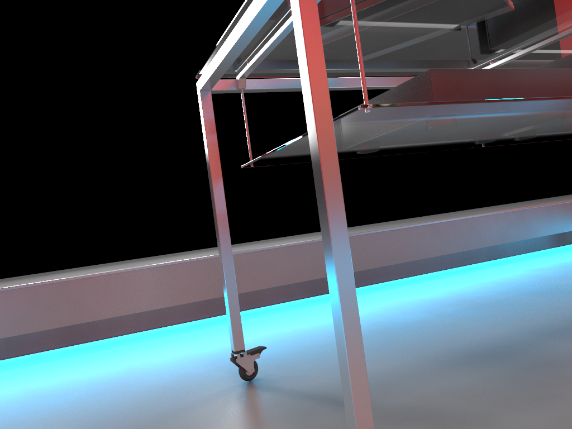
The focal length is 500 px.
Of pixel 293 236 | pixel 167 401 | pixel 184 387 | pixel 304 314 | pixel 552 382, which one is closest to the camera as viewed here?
pixel 552 382

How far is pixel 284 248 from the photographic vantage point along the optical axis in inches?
74.4

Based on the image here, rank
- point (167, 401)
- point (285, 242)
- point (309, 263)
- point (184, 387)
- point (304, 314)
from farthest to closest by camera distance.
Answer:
point (285, 242) > point (309, 263) > point (304, 314) > point (184, 387) > point (167, 401)

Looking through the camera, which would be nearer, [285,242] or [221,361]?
[221,361]

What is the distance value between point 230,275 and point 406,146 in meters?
0.49

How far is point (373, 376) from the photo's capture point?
40.5 inches

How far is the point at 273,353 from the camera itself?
131cm

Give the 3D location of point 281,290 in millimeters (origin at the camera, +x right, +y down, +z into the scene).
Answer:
(-20, 321, 2088)

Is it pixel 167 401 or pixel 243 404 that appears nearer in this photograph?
pixel 243 404

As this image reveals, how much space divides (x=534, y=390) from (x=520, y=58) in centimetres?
87

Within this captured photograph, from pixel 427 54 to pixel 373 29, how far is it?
264mm

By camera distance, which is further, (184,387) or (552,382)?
(184,387)

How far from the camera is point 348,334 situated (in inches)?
23.5

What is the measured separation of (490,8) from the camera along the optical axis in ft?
3.02

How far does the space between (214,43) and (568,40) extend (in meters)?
1.89

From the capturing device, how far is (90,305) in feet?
5.31

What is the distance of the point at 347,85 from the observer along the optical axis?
1.23 m

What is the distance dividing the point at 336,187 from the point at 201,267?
124 centimetres

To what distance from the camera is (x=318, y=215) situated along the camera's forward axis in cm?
284

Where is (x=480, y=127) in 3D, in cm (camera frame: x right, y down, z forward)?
(38, -17, 97)

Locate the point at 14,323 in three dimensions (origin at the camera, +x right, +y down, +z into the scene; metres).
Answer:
(-0.84, 0.34, 1.53)

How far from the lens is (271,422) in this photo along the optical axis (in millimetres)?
861

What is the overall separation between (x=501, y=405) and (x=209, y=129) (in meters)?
0.77
